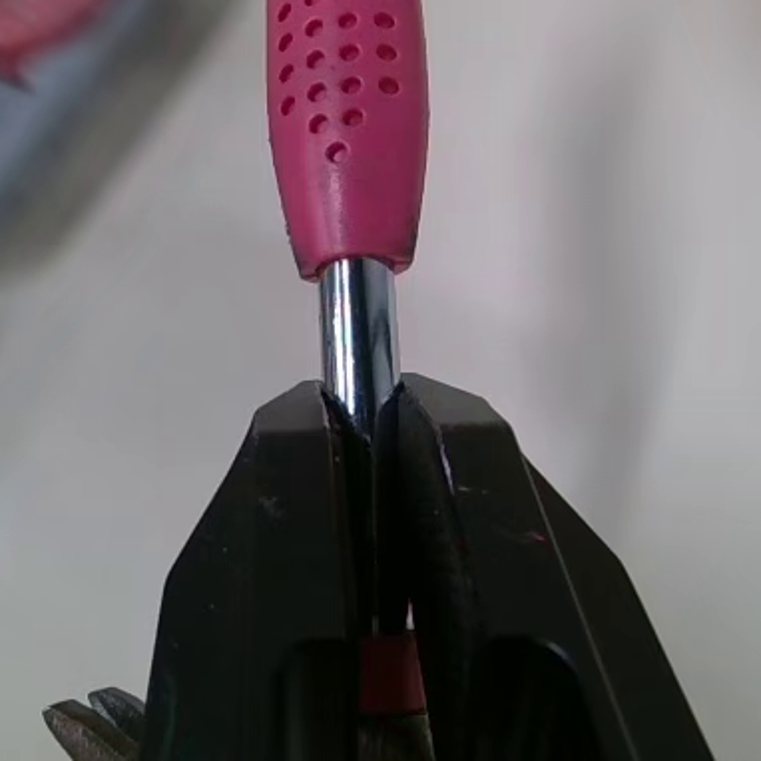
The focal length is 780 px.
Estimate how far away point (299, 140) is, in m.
0.105
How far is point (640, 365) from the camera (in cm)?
17.6
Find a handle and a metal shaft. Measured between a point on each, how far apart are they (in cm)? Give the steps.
Handle: pixel (345, 20), depth ≈ 10.9 cm
Metal shaft: pixel (359, 299), depth ≈ 9.9 cm
Offset in the image plane ≈ 4.0 cm
Depth offset = 10.9 − 9.9 = 1.0 cm
Distance = √(offset in the image plane² + depth offset²) = √(4.0² + 1.0²) = 4.1 cm
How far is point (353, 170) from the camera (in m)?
0.102
